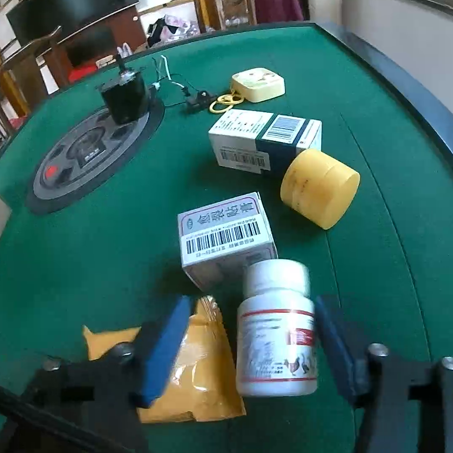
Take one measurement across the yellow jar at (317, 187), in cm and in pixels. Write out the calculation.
Physical size ≈ 4.0 cm
Edge pixels: (301, 214), (336, 159)
Size in the image = √((336 - 301)² + (214 - 159)²) = 65 px
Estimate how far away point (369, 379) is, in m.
0.065
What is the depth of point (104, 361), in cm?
6.7
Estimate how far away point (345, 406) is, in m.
0.107
